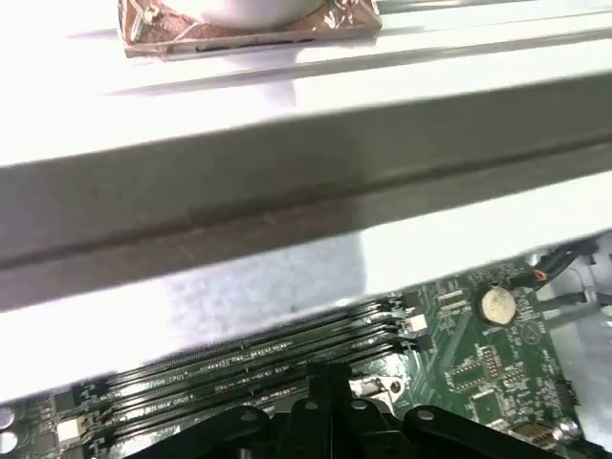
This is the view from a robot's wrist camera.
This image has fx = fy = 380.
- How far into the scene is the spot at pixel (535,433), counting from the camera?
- 185 millimetres
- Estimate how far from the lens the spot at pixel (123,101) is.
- 214 millimetres
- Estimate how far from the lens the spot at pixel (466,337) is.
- 199 millimetres
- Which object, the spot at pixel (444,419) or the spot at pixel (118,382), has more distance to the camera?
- The spot at pixel (118,382)
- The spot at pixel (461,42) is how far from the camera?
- 265 millimetres
